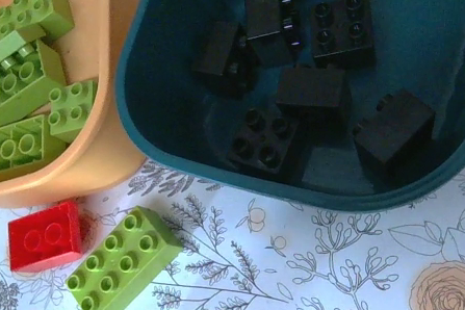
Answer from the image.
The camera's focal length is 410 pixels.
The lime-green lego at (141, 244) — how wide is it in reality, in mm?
A gripper closing on the lime-green lego at (141, 244) needs an opening of about 35 mm.
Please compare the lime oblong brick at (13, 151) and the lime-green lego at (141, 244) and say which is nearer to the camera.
Of the lime oblong brick at (13, 151) and the lime-green lego at (141, 244), the lower depth value goes to the lime-green lego.
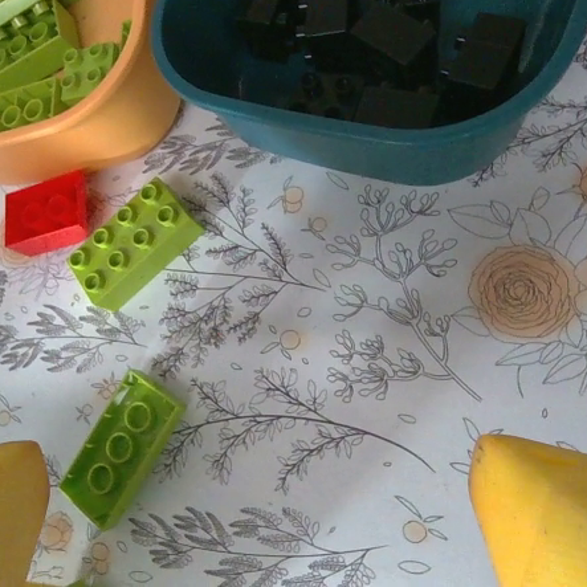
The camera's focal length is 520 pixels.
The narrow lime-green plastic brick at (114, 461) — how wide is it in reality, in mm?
A gripper closing on the narrow lime-green plastic brick at (114, 461) needs an opening of about 33 mm.
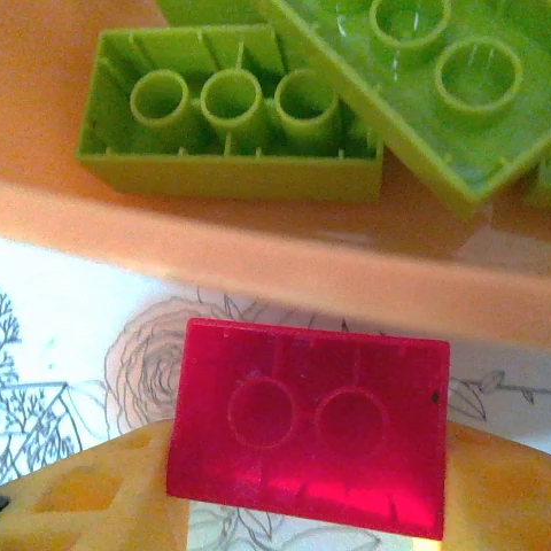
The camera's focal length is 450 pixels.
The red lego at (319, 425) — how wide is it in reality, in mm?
A gripper closing on the red lego at (319, 425) needs an opening of about 31 mm.
